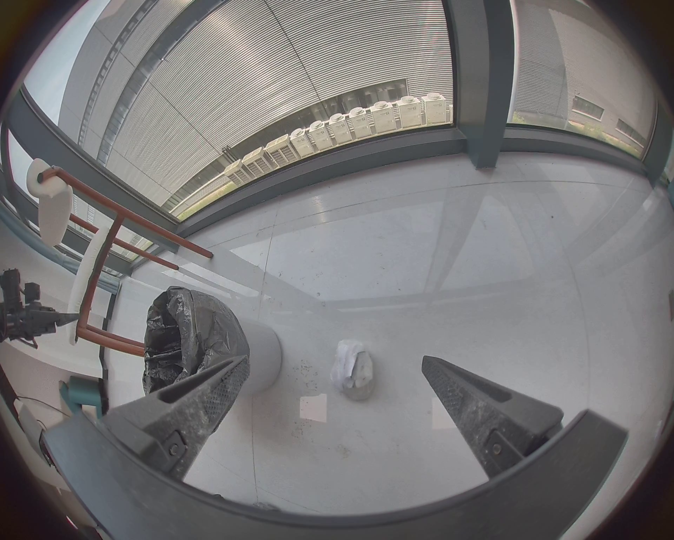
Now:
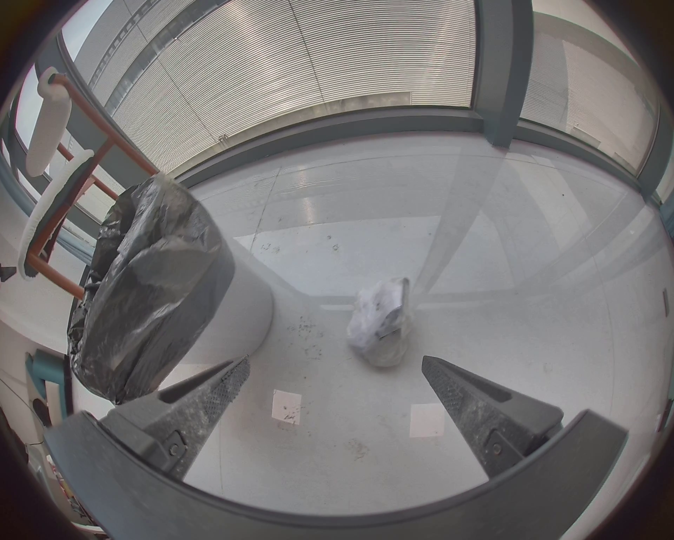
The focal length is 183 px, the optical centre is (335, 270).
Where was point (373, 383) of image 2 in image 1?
[352, 409]
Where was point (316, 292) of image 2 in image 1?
[313, 341]
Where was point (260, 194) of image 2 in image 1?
[265, 245]
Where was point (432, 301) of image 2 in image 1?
[398, 352]
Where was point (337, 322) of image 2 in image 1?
[328, 365]
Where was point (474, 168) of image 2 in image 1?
[457, 208]
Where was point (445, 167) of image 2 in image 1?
[427, 210]
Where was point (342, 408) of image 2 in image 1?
[332, 424]
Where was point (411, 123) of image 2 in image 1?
[397, 156]
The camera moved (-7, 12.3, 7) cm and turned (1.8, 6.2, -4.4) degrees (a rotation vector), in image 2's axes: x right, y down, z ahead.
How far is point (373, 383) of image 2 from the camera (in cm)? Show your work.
Match in image 1: (352, 409)
Lens distortion: too large to triangulate
Depth ≈ 22.0 cm
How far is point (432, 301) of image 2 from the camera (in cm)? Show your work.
Match in image 1: (398, 352)
Lens distortion: too large to triangulate
Depth ≈ 24.5 cm
